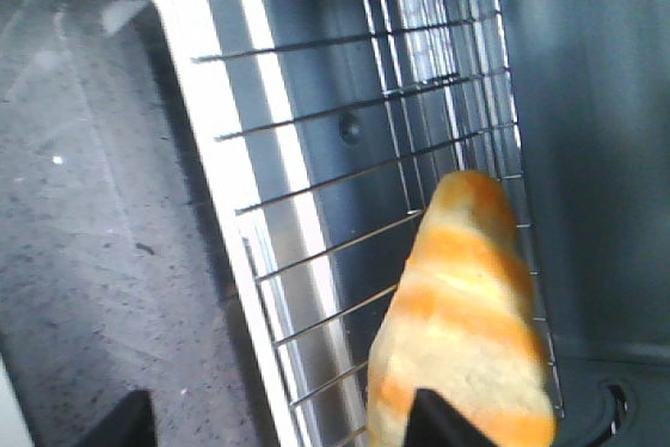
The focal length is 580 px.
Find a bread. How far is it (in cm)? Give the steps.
Position in the image: (459, 337)
Edges: (369, 372), (547, 372)
Apparent size = 547 - 369 = 178 px
Physical size ≈ 6.4 cm
Depth = focal length × physical size / apparent size = 580 × 6.4 / 178 = 20.9 cm
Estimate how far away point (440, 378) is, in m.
0.21
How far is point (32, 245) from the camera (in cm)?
21.6
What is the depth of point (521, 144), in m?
0.35
